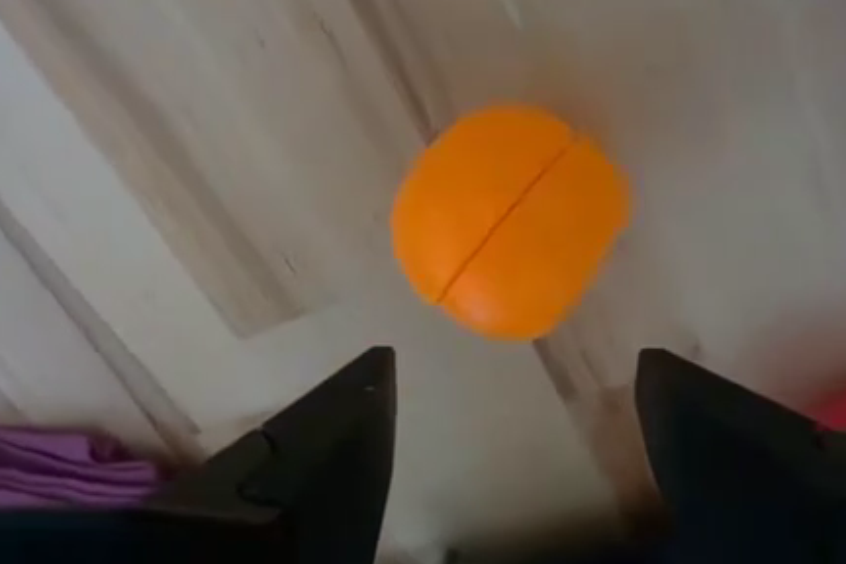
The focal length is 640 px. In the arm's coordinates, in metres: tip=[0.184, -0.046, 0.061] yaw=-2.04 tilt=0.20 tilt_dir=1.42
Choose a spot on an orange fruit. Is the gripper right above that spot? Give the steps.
Orange fruit: pixel (510, 214)
Going straight down, the gripper lands at: (535, 309)
Offset right in the picture ≈ -0.007 m
Offset up in the picture ≈ 0.020 m
Picture right, in the arm's axes = (cos(yaw), sin(yaw)) = (cos(-2.04), sin(-2.04)) = (-0.452, -0.892)
Picture up, in the arm's axes = (-sin(yaw), cos(yaw)) = (0.892, -0.452)
Move = offset right × picture right + offset up × picture up = -0.007 × (-0.452, -0.892) + 0.020 × (0.892, -0.452) = (0.021, -0.003) m
New position = tip + move = (0.184, -0.046) + (0.021, -0.003) = (0.205, -0.049) m
Length of the move = √(0.021² + (-0.003)²) = 0.021 m
Lined up (within 0.02 m)? 0.021 ≥ 0.02, so no
